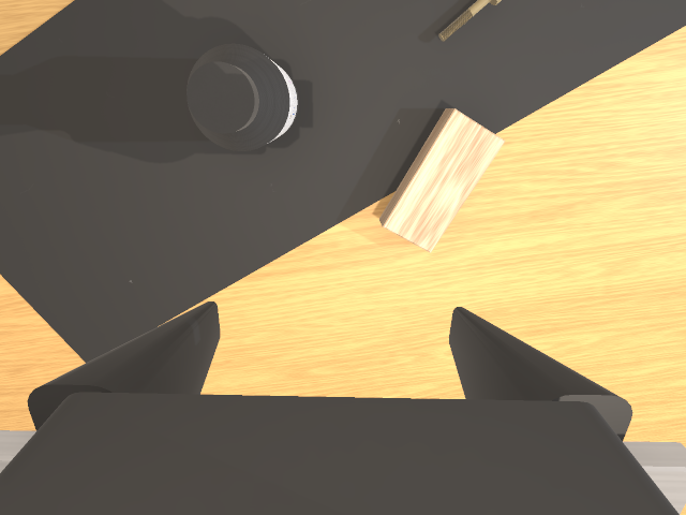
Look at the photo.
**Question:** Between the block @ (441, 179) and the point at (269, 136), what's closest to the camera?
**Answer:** point at (269, 136)

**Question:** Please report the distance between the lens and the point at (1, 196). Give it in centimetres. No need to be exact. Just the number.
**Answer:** 31

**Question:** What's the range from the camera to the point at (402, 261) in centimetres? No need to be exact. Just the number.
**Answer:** 34

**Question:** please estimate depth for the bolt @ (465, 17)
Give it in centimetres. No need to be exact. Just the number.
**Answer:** 27

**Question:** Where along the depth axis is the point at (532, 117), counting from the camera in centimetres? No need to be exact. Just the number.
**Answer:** 30

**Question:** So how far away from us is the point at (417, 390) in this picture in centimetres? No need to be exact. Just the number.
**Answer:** 39

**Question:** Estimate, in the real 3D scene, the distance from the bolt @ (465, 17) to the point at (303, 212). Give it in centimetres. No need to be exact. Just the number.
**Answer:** 17

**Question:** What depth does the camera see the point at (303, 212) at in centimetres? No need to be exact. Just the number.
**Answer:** 32

